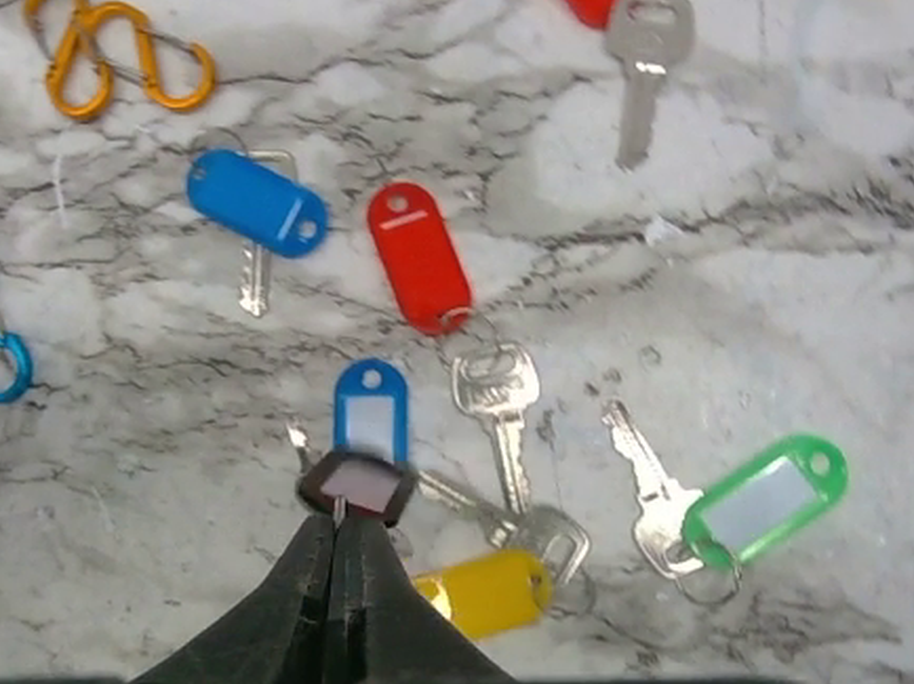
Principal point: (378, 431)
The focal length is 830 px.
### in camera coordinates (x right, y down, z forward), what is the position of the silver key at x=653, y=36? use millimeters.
[81, -116, 243]

